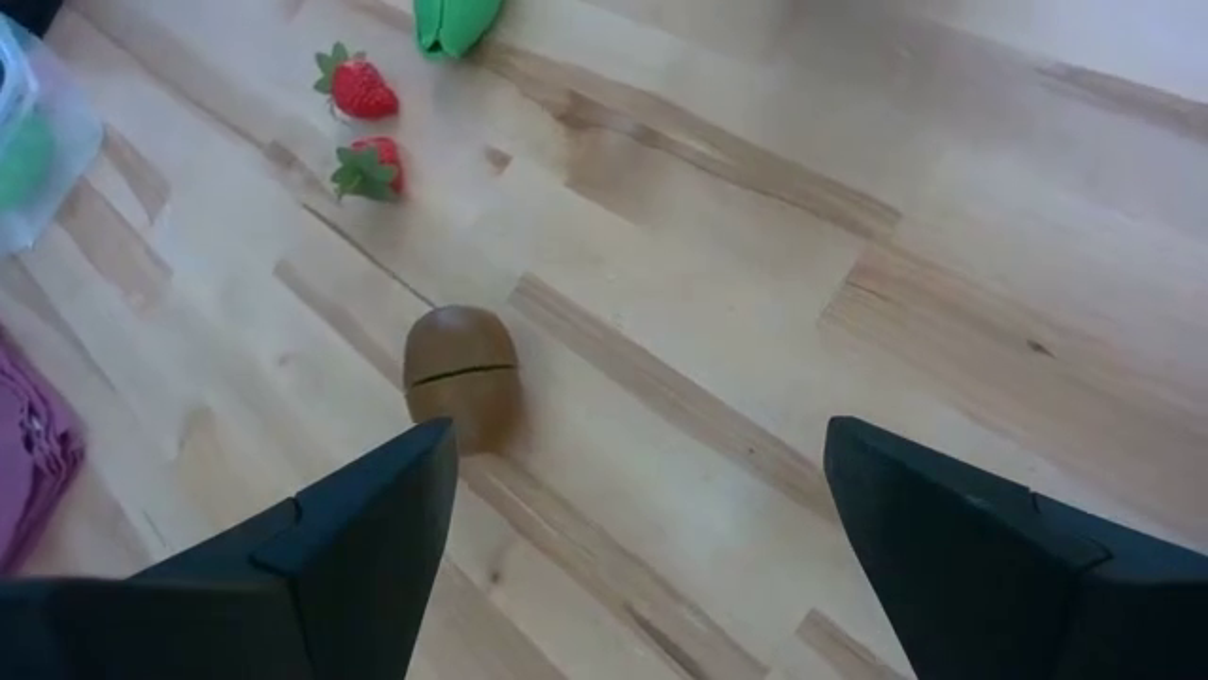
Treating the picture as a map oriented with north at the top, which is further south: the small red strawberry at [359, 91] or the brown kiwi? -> the brown kiwi
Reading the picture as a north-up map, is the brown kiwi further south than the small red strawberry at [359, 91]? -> yes
